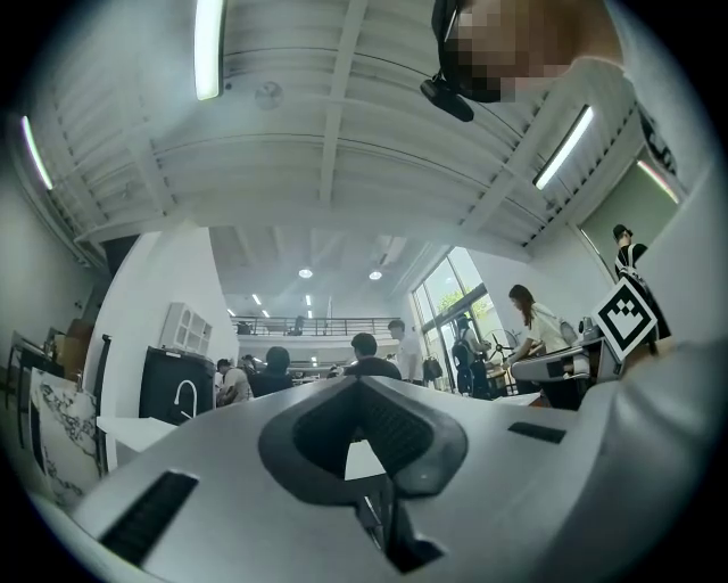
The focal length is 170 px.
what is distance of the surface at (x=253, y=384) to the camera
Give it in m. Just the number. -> 1.22
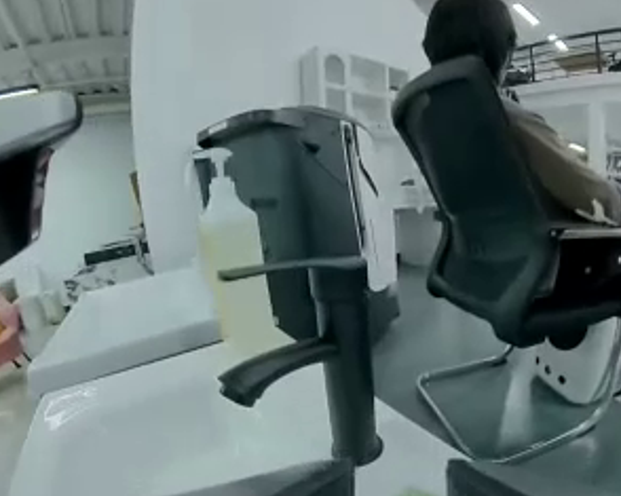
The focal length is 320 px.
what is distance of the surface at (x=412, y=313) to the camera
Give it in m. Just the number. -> 1.71
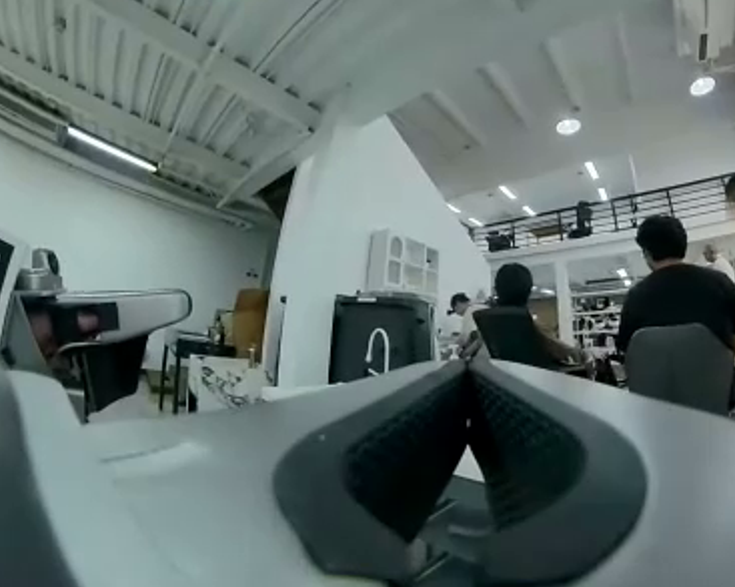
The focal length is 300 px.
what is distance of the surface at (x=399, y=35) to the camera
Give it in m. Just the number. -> 1.42
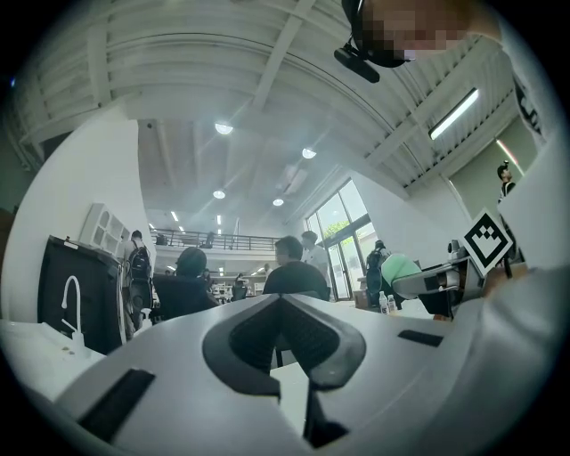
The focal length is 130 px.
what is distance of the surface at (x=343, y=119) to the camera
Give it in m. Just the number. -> 1.31
